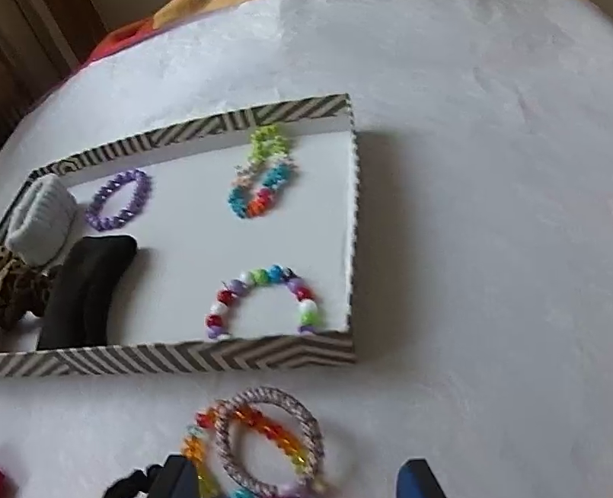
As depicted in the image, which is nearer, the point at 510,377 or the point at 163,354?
the point at 510,377

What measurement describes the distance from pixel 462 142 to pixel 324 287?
172 mm

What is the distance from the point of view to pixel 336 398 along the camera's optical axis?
0.230 m

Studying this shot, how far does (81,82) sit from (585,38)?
0.598m

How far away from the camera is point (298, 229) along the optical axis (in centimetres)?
31.6

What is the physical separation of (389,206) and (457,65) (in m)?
0.201

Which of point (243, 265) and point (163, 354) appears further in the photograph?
point (243, 265)

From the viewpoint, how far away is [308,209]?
1.073 feet

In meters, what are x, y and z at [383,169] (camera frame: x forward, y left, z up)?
(0.344, -0.057, 0.061)

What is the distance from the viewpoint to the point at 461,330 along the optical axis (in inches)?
9.54

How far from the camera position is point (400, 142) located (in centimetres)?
36.1

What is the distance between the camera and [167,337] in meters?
0.279

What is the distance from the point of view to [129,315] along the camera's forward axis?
29.9cm

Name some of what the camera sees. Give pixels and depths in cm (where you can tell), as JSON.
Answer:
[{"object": "orange bead bracelet", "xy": [200, 451]}, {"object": "braided bangle", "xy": [268, 440]}, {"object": "striped tray", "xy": [161, 355], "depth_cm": 24.0}, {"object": "black scrunchie", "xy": [119, 490], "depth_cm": 20.0}]

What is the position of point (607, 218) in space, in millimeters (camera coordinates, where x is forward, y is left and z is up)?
(273, -205, 31)

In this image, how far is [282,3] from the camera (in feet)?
1.574

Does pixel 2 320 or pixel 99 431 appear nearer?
pixel 99 431

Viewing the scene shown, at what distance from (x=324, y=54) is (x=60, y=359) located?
367 mm
